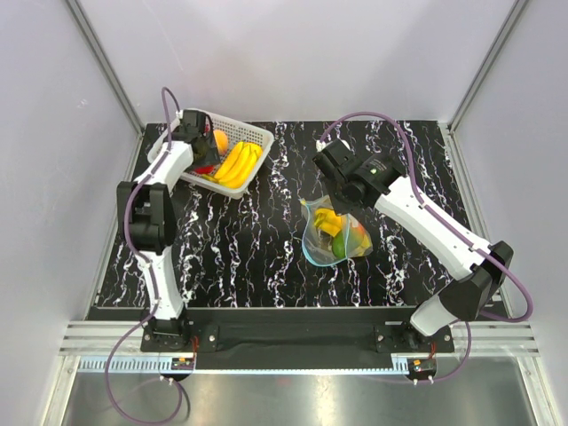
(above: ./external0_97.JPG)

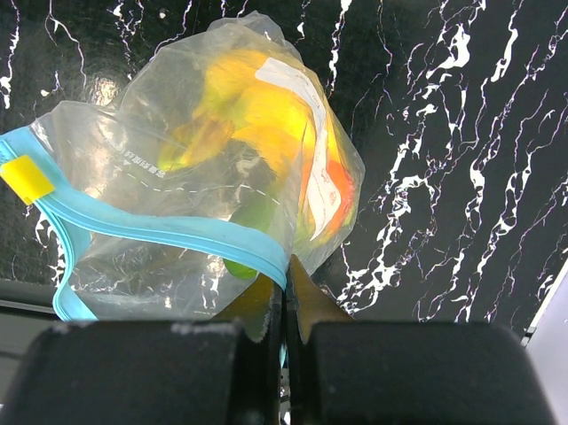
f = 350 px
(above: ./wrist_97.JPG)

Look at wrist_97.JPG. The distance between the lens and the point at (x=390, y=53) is 13.3 in.
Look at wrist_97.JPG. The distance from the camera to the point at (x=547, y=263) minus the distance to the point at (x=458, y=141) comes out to 2.8 in.
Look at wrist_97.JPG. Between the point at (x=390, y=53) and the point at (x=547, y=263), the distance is 13.6 in.
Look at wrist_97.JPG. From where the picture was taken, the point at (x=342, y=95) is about 13.6 in away.
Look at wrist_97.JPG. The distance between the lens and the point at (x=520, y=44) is 14.0 in.
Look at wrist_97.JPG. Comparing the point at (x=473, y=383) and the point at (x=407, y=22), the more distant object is the point at (x=407, y=22).
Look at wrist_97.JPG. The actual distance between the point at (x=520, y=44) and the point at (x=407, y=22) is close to 5.0 in.
